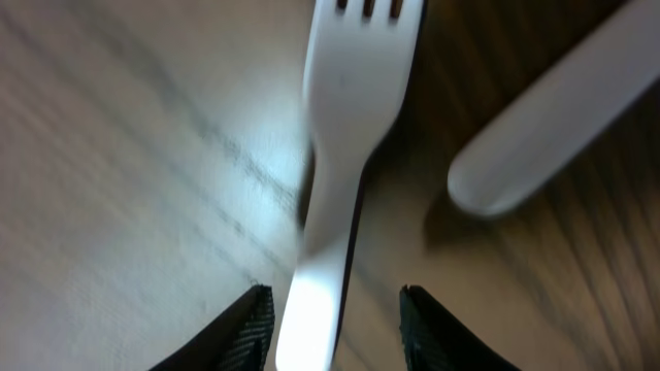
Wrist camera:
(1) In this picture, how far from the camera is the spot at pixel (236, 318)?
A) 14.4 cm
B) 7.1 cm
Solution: B
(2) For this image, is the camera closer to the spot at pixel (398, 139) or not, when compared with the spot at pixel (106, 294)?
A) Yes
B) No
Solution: A
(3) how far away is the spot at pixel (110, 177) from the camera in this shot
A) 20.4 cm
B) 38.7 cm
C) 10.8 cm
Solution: C
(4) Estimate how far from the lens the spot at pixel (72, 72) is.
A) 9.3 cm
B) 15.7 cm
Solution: A
